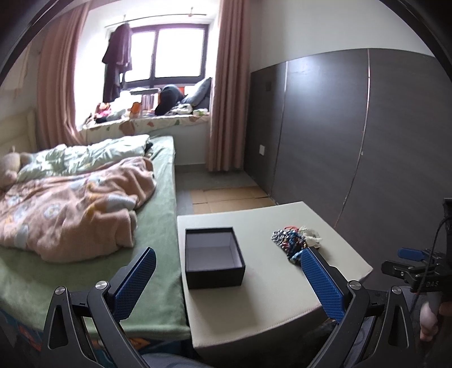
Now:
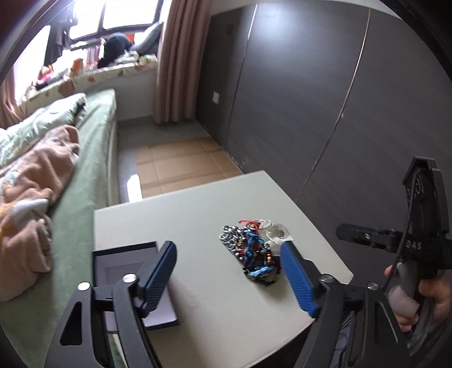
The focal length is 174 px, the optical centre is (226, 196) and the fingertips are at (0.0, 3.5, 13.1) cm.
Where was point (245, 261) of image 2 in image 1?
[288, 249]
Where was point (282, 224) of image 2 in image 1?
[314, 230]
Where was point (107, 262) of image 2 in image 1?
[192, 242]
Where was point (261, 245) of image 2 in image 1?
[299, 238]
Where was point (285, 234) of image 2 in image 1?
[316, 236]
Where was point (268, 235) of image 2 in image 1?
[304, 234]
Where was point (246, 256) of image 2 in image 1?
[289, 245]
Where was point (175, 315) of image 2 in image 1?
[242, 265]
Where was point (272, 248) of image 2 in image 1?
[306, 240]
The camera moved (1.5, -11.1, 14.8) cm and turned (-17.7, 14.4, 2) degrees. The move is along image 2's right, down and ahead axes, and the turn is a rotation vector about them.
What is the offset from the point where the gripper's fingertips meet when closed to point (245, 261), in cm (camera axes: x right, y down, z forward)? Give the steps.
Match in image 1: (288, 249)
Lens distortion: small
With the camera's turn undone = (288, 249) rotated by (17.7, -14.4, -2) degrees = (241, 191)
Disparity in y = 191 − 261 = -70 px
Pixels from centre = 191 − 196 = -5 px
Depth = (focal length × move down − pixels from centre × move ahead) / disparity = (174 × (-11.1) − (-5) × 14.8) / (-70) = (-1931.4 − (-74)) / (-70) = -1857.4 / (-70) = 26.5 cm
Right of the camera ≈ 3.0 cm
Down from the camera ≈ 10.5 cm
Offset = (right, down, depth) − fingertips = (3.0, 10.5, 26.5) − (0.0, 3.5, 13.1) = (3.0, 7.0, 13.4) cm
Would the fingertips close on that exact spot? no
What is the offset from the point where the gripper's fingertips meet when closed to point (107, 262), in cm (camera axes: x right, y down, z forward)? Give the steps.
Match in image 1: (192, 242)
Lens distortion: too large to triangulate
Depth by eye ≈ 20.6 cm
Right of the camera ≈ -18.2 cm
Down from the camera ≈ 10.0 cm
Offset = (right, down, depth) − fingertips = (-18.2, 10.0, 20.6) − (0.0, 3.5, 13.1) = (-18.2, 6.5, 7.5) cm
Would the fingertips close on that exact spot? no
